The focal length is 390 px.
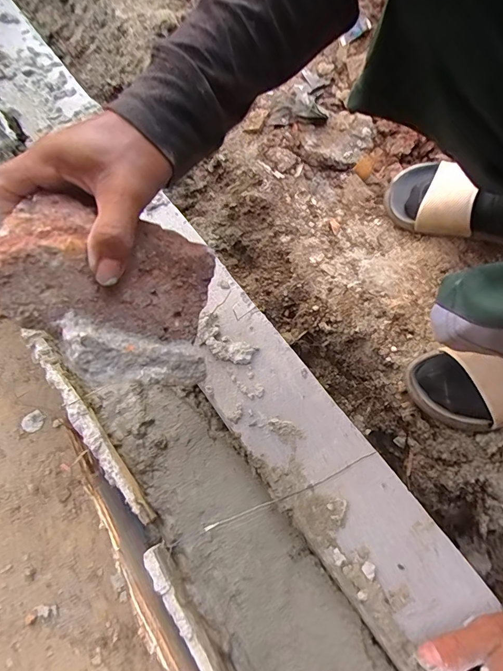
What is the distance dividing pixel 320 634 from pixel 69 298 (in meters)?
0.351

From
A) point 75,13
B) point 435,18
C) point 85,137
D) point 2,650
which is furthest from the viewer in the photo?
point 75,13

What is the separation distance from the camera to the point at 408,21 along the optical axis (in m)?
0.310

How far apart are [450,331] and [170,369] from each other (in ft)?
0.605

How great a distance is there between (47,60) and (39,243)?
51.0cm

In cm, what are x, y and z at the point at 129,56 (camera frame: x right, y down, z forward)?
(-24.5, -56.0, 77.1)

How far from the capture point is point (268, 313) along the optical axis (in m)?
0.609

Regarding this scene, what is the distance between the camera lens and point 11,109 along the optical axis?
1.672ft

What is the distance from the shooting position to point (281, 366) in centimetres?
40.0

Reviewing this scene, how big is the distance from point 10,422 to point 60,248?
369mm

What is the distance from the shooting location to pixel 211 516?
1.244 ft

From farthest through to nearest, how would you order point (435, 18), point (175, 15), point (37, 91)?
1. point (175, 15)
2. point (37, 91)
3. point (435, 18)

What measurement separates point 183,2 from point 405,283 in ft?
2.399

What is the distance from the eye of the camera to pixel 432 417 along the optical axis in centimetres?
47.1

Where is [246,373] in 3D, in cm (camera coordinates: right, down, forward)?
(-0.5, 3.8, 39.4)

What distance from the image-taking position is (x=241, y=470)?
393mm

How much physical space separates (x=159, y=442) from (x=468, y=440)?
0.365 m

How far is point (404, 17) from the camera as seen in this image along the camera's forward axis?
0.309 m

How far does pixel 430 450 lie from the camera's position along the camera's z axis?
0.499 meters

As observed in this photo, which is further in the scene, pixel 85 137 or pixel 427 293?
pixel 427 293

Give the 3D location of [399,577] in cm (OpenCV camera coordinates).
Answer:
(12.5, 20.4, 33.3)

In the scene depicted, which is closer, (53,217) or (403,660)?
(53,217)

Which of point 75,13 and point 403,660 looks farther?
point 75,13
